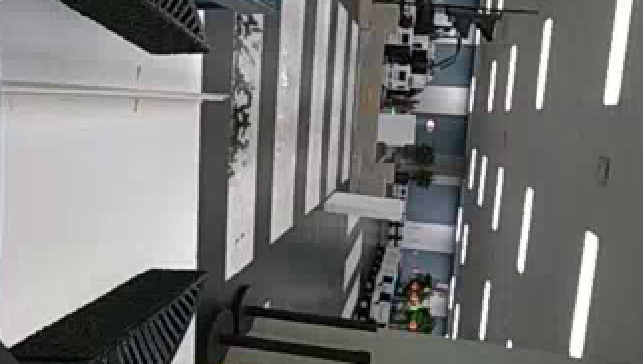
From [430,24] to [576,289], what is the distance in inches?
277.05

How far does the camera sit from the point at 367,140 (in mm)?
7348

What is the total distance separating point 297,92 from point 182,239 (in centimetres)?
306.1

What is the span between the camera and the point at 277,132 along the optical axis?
321.4 centimetres

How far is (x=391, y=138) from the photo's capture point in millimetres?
8780

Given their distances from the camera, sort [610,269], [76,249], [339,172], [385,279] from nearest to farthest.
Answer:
[76,249], [610,269], [339,172], [385,279]

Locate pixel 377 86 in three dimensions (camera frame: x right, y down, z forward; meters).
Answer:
(1.009, -1.721, 7.629)

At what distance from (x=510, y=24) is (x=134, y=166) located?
30.393 ft

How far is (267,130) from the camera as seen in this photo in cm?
300.2

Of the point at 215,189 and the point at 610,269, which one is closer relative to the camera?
the point at 215,189

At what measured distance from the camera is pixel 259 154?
2.916m

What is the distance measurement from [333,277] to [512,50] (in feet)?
18.163

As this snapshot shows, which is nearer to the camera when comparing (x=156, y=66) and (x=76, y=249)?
(x=76, y=249)

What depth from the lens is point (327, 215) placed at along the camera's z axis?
17.420 ft

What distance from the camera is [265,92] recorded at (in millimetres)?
2899

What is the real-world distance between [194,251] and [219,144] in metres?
1.750

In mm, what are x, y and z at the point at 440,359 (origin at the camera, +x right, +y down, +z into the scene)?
(764, 1129, 2739)

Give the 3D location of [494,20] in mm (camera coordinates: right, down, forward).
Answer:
(2450, -2287, 5799)

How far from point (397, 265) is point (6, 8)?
39.777ft

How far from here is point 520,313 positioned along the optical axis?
5974 millimetres

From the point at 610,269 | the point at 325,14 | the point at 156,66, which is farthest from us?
the point at 325,14

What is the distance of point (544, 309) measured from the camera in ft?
16.246

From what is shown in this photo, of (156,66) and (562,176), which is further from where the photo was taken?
(562,176)
